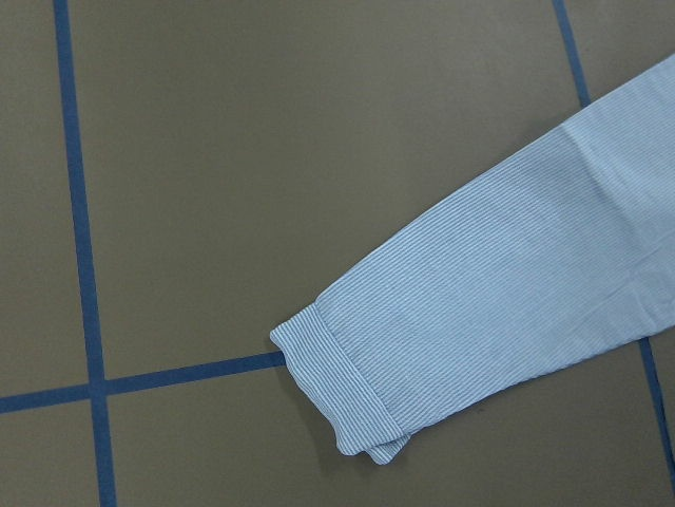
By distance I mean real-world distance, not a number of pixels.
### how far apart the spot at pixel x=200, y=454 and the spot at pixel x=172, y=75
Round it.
27 centimeters

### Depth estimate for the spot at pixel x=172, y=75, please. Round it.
36 centimeters

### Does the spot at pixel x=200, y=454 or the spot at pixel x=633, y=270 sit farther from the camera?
the spot at pixel x=633, y=270

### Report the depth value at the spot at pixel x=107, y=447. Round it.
32 centimeters

